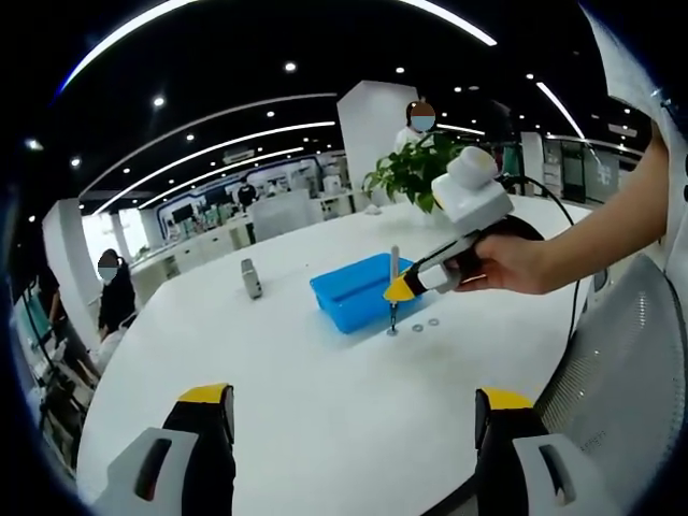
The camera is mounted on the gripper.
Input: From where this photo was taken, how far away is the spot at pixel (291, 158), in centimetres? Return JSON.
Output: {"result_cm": 455.8}
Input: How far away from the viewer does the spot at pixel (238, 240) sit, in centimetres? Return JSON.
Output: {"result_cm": 257.7}
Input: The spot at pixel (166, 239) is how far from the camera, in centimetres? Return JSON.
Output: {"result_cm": 367.9}
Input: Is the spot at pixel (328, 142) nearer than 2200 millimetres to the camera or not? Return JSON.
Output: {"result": false}
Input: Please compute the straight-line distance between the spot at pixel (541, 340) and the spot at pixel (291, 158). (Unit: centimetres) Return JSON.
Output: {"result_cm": 546.2}
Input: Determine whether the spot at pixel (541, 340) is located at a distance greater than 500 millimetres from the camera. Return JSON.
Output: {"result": false}
